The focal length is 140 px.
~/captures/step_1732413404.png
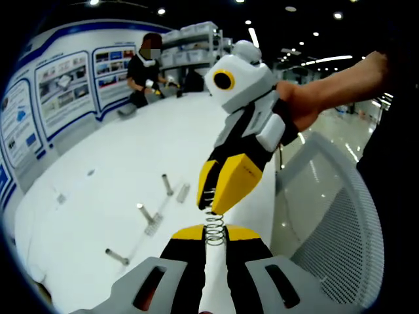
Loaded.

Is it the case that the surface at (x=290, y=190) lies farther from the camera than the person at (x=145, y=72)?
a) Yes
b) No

b

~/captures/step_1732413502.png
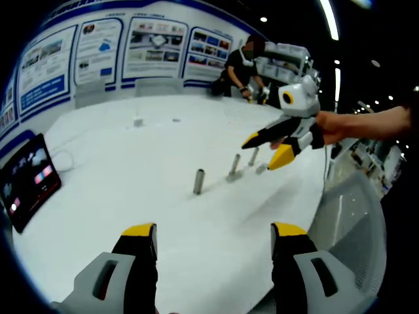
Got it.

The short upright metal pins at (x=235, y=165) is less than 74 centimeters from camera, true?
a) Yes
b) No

a

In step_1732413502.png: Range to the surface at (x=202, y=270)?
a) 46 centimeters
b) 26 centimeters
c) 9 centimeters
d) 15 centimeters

d

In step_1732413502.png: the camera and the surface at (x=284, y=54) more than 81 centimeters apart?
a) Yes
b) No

a

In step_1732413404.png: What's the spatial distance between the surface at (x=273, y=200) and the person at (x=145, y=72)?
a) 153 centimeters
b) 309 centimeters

a

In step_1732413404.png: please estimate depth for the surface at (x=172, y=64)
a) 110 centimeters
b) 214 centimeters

b

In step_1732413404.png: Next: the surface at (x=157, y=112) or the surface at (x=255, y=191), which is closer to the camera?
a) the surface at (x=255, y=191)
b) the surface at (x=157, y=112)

a

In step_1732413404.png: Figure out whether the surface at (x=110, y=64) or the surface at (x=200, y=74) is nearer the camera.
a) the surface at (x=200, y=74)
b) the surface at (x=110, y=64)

b

